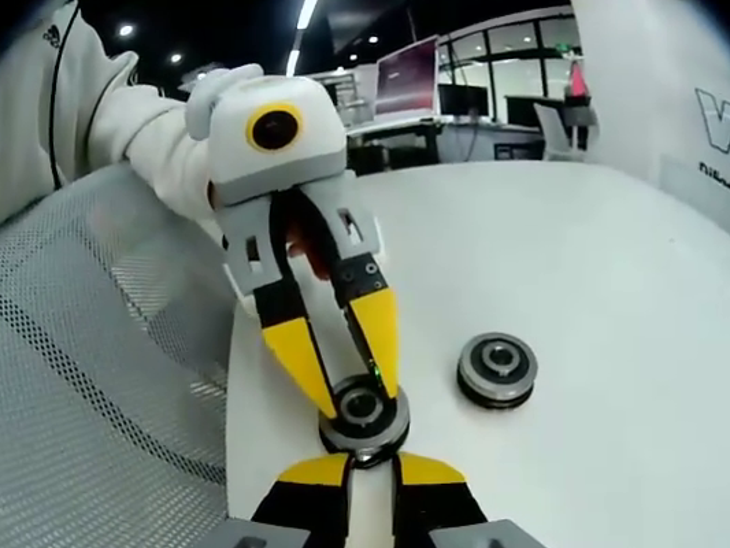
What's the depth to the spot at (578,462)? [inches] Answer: Somewhere near 3.4 inches.
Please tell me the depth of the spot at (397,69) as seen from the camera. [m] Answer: The spot at (397,69) sits about 0.709 meters away.
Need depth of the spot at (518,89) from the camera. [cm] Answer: The spot at (518,89) sits about 265.9 centimeters away.
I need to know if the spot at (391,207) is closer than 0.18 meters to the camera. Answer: no
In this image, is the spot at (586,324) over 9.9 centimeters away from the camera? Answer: yes
